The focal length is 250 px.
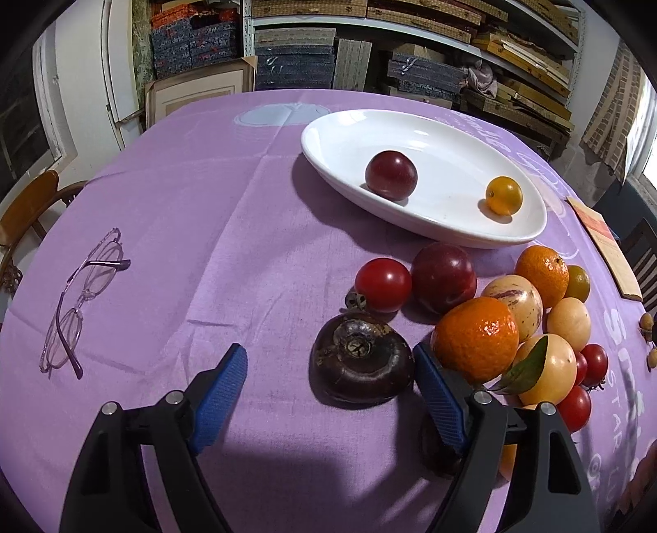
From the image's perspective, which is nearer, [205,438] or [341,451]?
[205,438]

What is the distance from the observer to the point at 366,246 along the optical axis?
17.3cm

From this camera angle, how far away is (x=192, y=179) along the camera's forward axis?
22.1cm

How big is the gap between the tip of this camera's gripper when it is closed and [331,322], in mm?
18

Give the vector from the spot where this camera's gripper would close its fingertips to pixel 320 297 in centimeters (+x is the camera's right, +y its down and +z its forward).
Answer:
(-0.6, -2.4, 1.6)

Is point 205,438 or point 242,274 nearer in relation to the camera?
point 205,438

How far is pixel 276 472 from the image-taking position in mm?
88

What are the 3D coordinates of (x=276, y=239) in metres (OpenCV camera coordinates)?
(-0.038, -0.028, 0.172)

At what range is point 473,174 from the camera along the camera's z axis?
252 millimetres

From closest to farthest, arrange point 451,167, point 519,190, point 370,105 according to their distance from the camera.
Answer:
1. point 519,190
2. point 451,167
3. point 370,105

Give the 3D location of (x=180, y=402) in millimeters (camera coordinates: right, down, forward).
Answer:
(-49, 41, 65)

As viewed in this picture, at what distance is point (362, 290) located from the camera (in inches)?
4.99

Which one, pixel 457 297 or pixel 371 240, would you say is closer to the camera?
pixel 457 297

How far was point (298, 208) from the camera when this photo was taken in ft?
0.639

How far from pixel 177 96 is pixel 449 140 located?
1352 millimetres

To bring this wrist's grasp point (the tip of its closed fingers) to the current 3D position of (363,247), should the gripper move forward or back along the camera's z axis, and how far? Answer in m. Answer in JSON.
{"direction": "forward", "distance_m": 0.041}

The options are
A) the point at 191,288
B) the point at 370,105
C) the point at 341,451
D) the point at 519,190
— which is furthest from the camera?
the point at 370,105

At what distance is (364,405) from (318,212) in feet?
0.465

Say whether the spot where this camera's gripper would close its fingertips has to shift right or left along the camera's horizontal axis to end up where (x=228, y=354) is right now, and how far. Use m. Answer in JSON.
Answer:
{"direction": "left", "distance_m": 0.045}

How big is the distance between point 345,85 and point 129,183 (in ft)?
4.033

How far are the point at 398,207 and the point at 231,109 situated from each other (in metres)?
0.455

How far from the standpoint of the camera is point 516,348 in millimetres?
90

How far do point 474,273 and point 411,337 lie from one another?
50 millimetres

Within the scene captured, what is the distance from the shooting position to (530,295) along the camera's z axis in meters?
0.112

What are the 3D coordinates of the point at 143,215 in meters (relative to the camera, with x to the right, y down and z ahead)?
(-0.178, -0.061, 0.186)

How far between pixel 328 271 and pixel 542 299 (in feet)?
0.508

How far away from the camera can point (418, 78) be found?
36.16 inches
